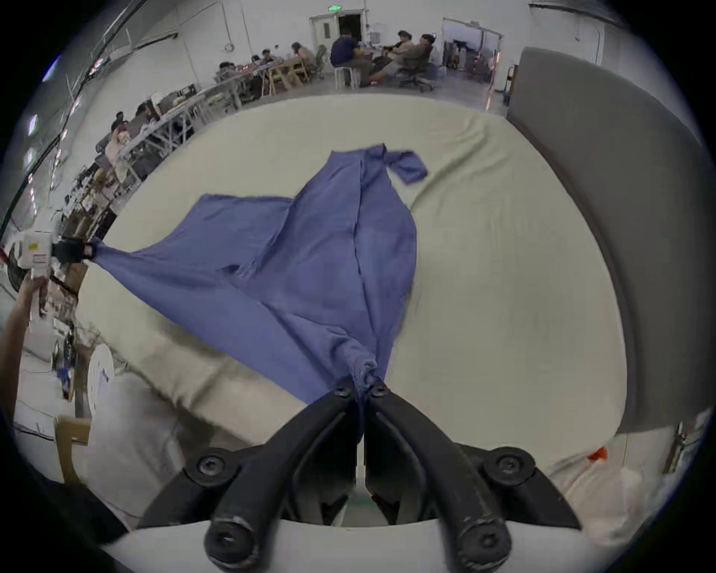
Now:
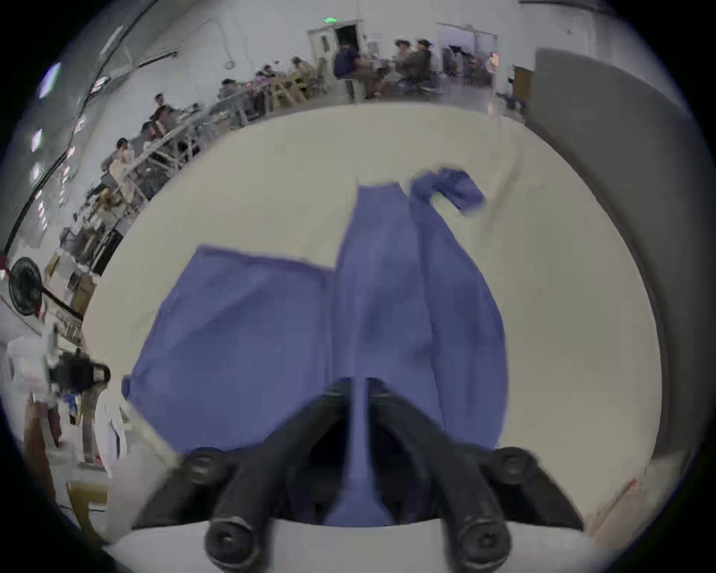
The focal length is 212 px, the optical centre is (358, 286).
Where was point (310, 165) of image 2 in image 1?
[289, 140]
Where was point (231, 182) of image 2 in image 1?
[223, 155]
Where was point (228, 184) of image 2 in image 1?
[220, 156]
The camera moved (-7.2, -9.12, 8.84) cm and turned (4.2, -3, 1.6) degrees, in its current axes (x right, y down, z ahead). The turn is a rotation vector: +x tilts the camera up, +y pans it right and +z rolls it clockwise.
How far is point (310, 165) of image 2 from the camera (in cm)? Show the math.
Match in image 1: (289, 140)
Lens distortion: too large to triangulate
Depth by eye ≈ 49.8 cm
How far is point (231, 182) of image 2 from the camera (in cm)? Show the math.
Match in image 1: (223, 155)
Lens distortion: too large to triangulate
Depth by eye ≈ 53.7 cm
